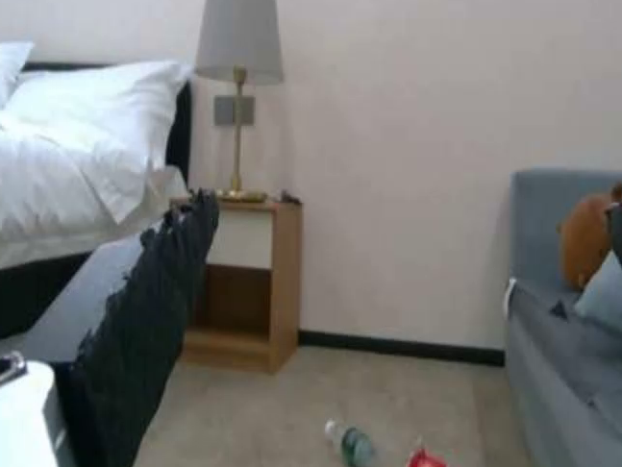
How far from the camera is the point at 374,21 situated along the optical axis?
1.839 metres

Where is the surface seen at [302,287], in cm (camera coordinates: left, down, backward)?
(3.0, 16.8, -196.2)

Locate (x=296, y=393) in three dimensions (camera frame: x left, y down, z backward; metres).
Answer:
(0.041, 0.383, -1.521)

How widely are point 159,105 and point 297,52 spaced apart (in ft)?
1.861

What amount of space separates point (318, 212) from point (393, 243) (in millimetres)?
323

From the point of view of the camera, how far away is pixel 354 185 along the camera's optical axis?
6.201 ft

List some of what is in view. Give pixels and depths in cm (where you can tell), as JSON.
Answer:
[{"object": "lamp", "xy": [238, 56], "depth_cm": 164.8}, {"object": "nightstand", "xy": [252, 286]}, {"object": "carpet", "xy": [276, 442], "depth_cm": 123.3}, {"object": "bottle", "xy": [351, 445], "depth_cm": 110.6}]

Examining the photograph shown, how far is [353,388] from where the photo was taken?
5.105 ft

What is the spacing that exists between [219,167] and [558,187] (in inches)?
53.03

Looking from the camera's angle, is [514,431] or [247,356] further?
[247,356]

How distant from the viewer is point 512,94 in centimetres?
170.1

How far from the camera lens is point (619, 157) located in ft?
5.245

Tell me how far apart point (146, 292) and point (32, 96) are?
2187 mm

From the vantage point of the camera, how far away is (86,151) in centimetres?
140.6

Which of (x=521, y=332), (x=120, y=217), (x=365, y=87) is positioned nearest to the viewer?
(x=521, y=332)

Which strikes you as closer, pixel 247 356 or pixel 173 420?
pixel 173 420

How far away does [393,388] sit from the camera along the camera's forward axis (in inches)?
61.35

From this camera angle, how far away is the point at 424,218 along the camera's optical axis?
181.5cm
